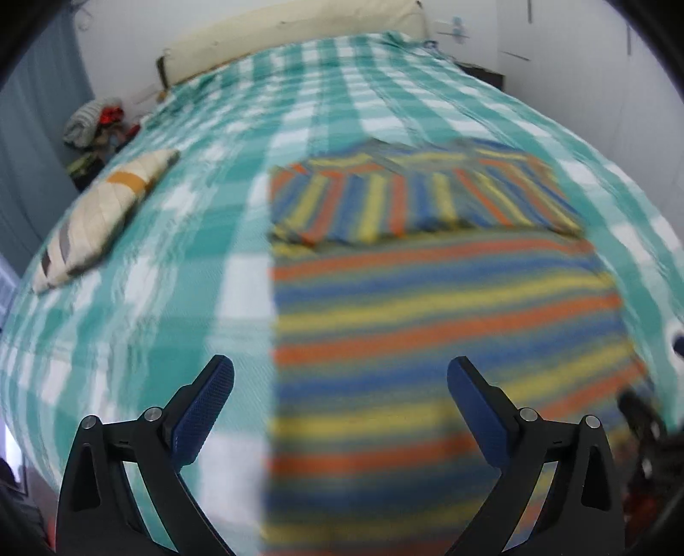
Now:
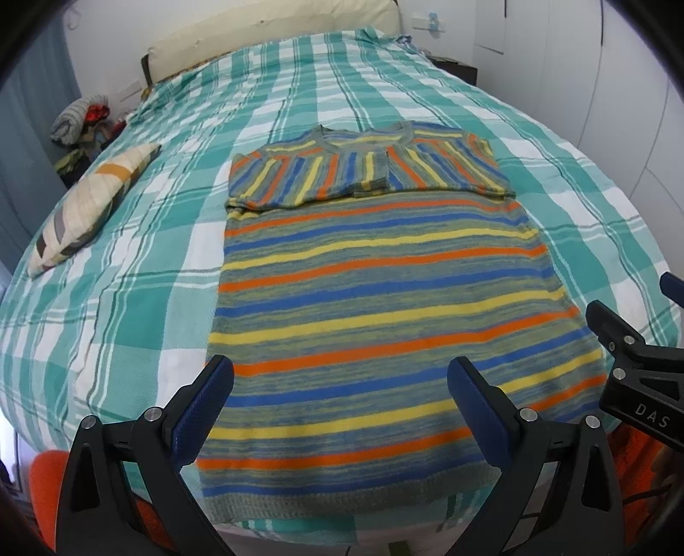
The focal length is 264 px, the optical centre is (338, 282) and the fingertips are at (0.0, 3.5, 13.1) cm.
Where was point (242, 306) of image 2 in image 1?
[306, 380]
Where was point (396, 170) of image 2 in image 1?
[472, 200]
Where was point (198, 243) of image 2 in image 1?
[238, 286]
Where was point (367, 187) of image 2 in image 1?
[447, 221]
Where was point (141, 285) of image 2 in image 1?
[166, 335]
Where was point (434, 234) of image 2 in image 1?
[527, 287]
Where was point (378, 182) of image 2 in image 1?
[458, 215]
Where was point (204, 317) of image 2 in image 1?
[257, 393]
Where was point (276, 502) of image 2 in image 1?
out of view
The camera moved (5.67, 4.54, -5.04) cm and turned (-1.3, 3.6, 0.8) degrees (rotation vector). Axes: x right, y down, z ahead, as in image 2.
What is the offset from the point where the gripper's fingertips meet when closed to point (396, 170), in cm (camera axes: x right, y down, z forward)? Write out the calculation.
Same point in image 1: (472, 200)
Lens distortion: too large to triangulate
Estimated depth ~ 31.4 cm
Right of the camera ~ 7.5 cm
Down from the camera ~ -14.5 cm
Offset = (right, down, depth) - fingertips = (7.5, -14.5, 31.4) - (0.0, 3.5, 13.1) = (7.5, -18.0, 18.3) cm
Would the fingertips close on that exact spot? no
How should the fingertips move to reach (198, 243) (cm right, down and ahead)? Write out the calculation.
Same point in image 1: (238, 286)
Lens distortion: too large to triangulate
Estimated depth ~ 28.1 cm
Right of the camera ~ -16.6 cm
Down from the camera ~ -4.6 cm
Offset = (right, down, depth) - fingertips = (-16.6, -4.6, 28.1) - (0.0, 3.5, 13.1) = (-16.6, -8.1, 15.0) cm
Would the fingertips close on that exact spot? no
